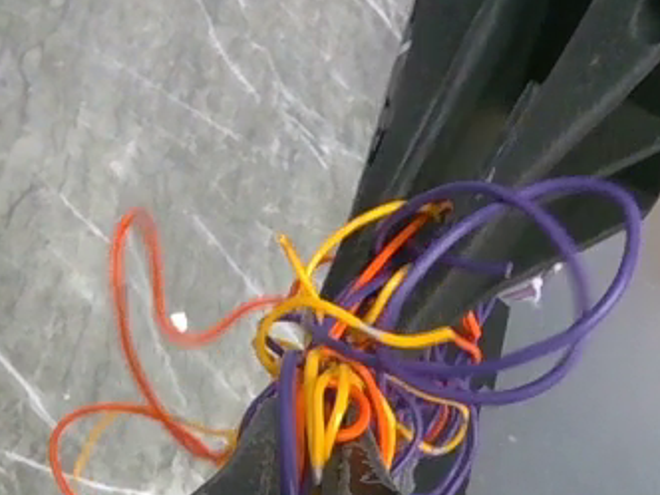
From the viewpoint of this photo, the surface at [627, 78] is 14.8 centimetres away.
The picture puts the surface at [519, 150] at a depth of 15.6 centimetres.
The actual distance between the surface at [344, 102] and the surface at [279, 468] is close to 45.5 centimetres.
